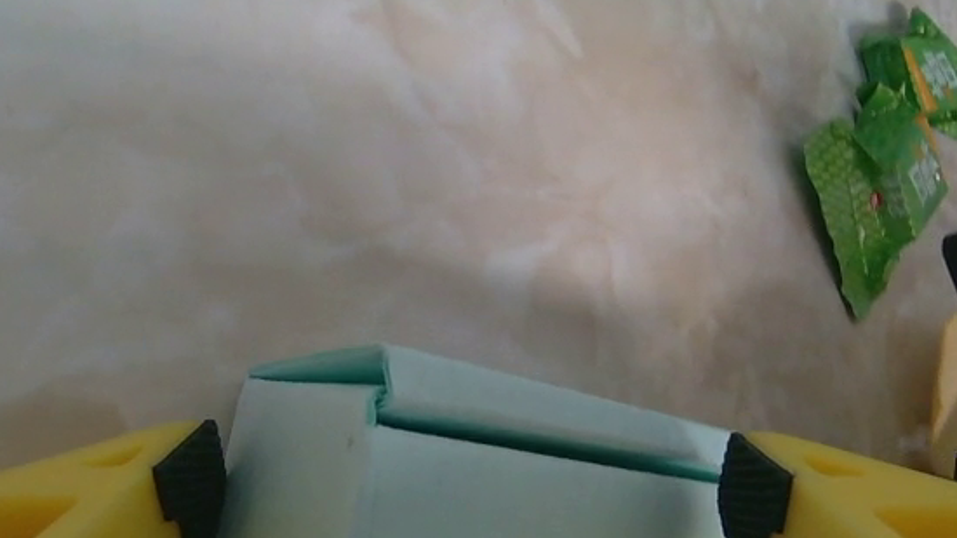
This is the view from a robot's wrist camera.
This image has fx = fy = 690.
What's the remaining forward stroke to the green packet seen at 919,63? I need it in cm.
20 cm
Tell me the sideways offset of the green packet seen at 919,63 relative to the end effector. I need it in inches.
Right 7 in
